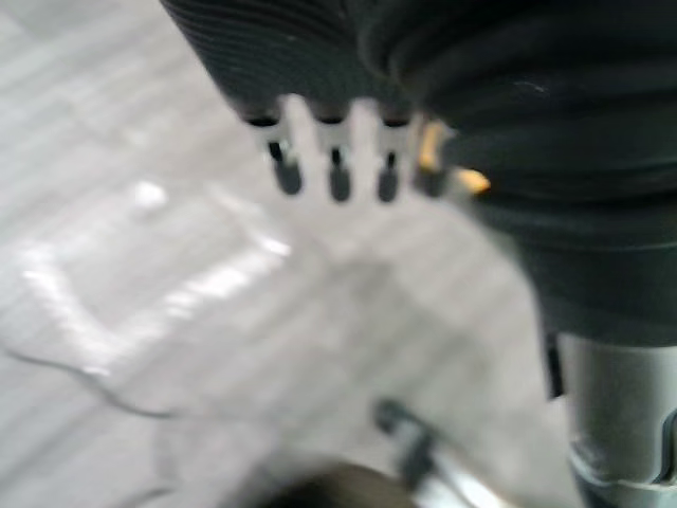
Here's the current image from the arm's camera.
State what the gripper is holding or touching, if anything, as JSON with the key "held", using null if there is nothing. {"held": null}
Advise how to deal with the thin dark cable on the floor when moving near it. Move slowly around the thin dark cable and avoid snagging or dragging it.
How far back from the lens is pixel (640, 479), in centimetres? Number only. 16.6
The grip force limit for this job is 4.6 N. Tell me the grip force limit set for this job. The grip force limit is 4.6 N.
What's the depth of pixel (522, 84) in this frame, in centimetres? Number only. 8.6
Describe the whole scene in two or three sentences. The blurry view looks down at a light grey floor with a streaky, wood-like pattern. Black robot hand parts with dark-tipped fingers and a touch of yellow-orange fill the top and right, above a grey cylindrical part. A bright white outline, like a reflection or marking, shows on the floor at the left, with a thin dark cable below it.
Pixel (116, 127) or pixel (353, 326), which one's closer? pixel (353, 326)
Checking: how far is the floor at (159, 316) from my camera right now, in centimetres? Number only. 62.0
